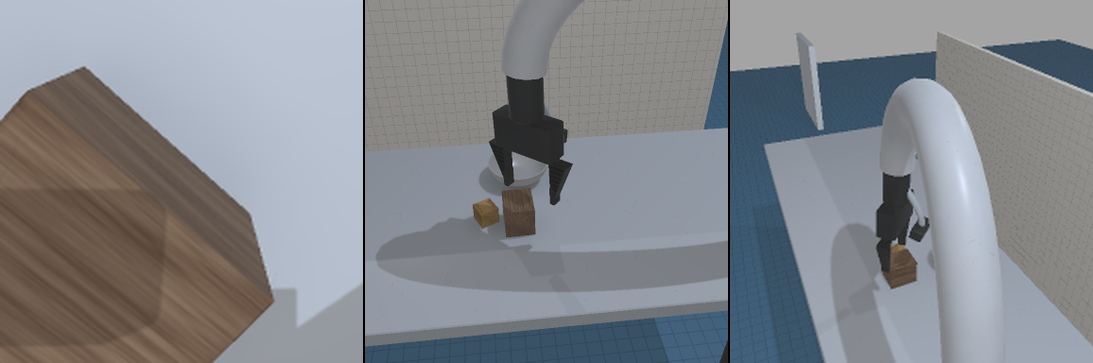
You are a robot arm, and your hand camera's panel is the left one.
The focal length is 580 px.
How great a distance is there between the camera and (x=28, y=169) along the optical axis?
0.114 meters

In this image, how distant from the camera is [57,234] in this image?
0.118 meters

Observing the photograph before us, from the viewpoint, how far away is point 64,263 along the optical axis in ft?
0.392

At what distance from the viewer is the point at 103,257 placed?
11.9 centimetres

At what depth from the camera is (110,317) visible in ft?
0.402

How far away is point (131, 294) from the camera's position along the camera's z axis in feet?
0.397
